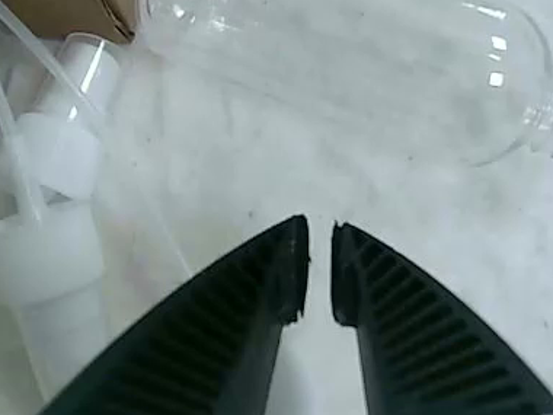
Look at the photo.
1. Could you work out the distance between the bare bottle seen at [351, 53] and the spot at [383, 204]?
4.5cm.
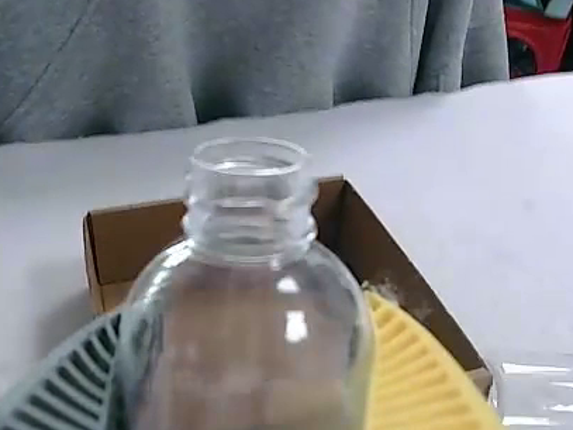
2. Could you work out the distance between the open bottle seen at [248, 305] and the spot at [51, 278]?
30.2cm.
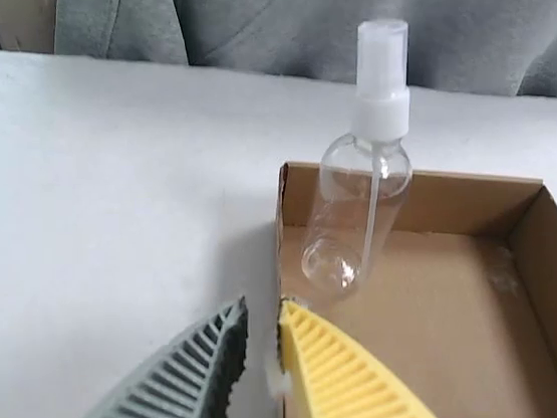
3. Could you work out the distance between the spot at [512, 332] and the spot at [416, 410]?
21.3cm.
